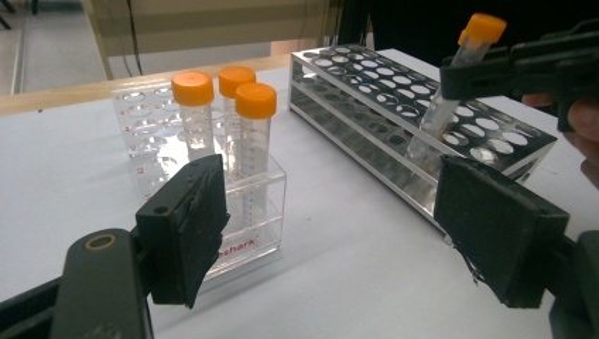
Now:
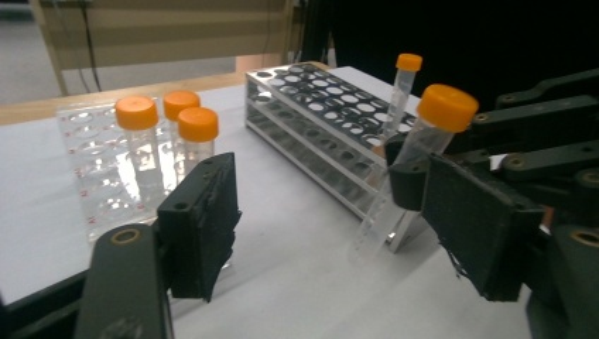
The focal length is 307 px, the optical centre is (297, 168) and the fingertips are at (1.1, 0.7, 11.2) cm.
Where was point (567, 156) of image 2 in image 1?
out of view
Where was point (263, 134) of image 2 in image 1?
[307, 117]
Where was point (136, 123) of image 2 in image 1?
[192, 99]
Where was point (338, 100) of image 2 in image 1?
[389, 82]
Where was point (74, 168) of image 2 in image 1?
[129, 146]
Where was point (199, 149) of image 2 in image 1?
[255, 127]
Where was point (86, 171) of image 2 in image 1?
[141, 149]
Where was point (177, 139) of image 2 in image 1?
[231, 117]
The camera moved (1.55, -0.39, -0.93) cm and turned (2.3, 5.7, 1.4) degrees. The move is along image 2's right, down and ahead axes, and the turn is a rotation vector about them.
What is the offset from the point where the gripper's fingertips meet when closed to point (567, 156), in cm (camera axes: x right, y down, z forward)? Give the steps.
Match in image 1: out of view, so can't triangulate
Estimated depth ≈ 11.0 cm
Right of the camera = (x − centre x) × depth / focal length = (567 − 297) × 11.0 / 307 = 9.7 cm
Down from the camera = (y − centre y) × depth / focal length = (156 − 168) × 11.0 / 307 = -0.4 cm
Offset = (right, down, depth) − fingertips = (9.7, -0.4, 11.0) − (1.1, 0.7, 11.2) = (8.6, -1.1, -0.2) cm
Between the fingers? no
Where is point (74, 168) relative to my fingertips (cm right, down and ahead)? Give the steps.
Match in image 1: (129, 146)
Lens distortion: small, but the point shifts too little to triangulate reliably
Estimated depth ≈ 19.2 cm
Right of the camera ≈ -14.2 cm
Down from the camera ≈ 0.0 cm
Offset = (right, down, depth) − fingertips = (-14.2, 0.0, 19.2) − (1.1, 0.7, 11.2) = (-15.3, -0.7, 8.0) cm
Between the fingers? no
